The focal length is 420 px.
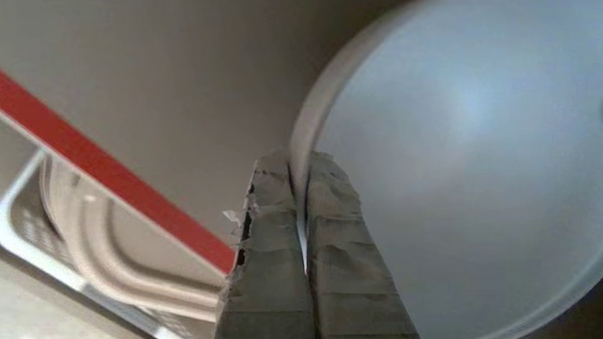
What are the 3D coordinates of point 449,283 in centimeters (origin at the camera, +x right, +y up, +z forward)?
(5.3, -4.1, 15.1)

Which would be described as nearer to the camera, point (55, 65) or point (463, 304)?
point (55, 65)

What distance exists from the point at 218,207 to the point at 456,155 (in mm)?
93

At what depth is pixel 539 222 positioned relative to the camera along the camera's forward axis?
154 millimetres

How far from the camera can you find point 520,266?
0.497ft

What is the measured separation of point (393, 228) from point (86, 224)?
15.7 cm

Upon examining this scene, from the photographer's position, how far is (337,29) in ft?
0.59

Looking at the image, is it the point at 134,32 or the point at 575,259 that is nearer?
the point at 134,32

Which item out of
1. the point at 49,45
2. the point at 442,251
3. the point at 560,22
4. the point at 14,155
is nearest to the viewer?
the point at 49,45

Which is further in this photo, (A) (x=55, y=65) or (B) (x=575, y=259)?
(B) (x=575, y=259)

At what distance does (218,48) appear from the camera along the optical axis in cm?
14.5

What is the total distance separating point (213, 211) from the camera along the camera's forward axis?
0.15 meters

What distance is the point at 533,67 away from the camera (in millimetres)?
149

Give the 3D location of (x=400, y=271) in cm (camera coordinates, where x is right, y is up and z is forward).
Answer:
(3.7, -3.8, 15.5)

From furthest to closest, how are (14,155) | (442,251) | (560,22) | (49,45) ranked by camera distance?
(14,155) → (442,251) → (560,22) → (49,45)

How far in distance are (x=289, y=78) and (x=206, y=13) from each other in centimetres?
4.0

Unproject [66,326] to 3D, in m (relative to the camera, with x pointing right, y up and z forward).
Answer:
(-0.330, -0.221, 0.535)

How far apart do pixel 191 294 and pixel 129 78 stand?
155mm

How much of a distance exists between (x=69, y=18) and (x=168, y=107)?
3.8cm

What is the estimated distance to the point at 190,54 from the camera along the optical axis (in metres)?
0.14

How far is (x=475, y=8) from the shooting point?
0.14 m

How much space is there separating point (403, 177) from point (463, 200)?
0.079ft

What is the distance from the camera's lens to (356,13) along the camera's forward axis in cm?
18.7
